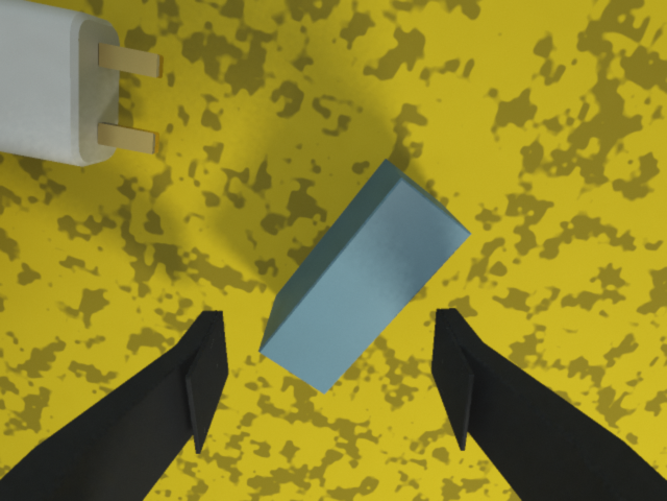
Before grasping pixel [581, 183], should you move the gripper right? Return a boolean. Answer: True
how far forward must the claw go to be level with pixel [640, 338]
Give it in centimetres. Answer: 2.5 cm.
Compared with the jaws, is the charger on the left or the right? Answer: Left.
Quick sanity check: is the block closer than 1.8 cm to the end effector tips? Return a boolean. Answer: False
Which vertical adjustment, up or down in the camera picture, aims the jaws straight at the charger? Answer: Up.
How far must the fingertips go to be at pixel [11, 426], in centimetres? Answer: 15.0 cm.
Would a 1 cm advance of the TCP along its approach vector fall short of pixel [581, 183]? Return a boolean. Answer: True
